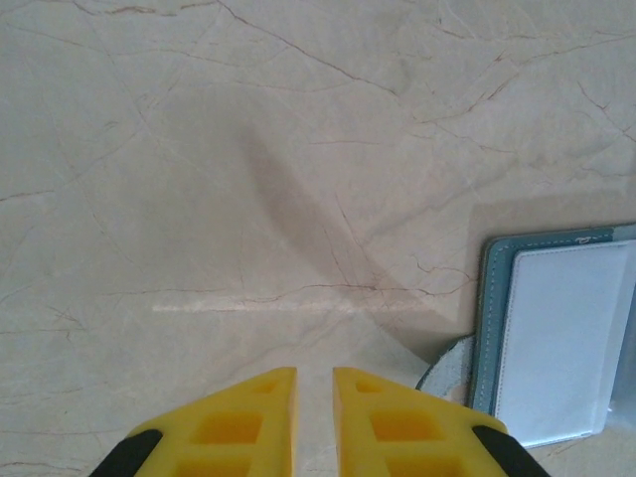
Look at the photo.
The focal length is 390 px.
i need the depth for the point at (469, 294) 0.154 metres.
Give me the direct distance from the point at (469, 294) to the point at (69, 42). 0.156 metres.
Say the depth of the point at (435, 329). 0.155 metres.
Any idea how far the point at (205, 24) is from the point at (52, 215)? 0.071 metres.
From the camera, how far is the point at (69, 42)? 0.103 metres.
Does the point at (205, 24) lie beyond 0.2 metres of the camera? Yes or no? No.
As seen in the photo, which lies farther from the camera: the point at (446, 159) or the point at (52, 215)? The point at (446, 159).
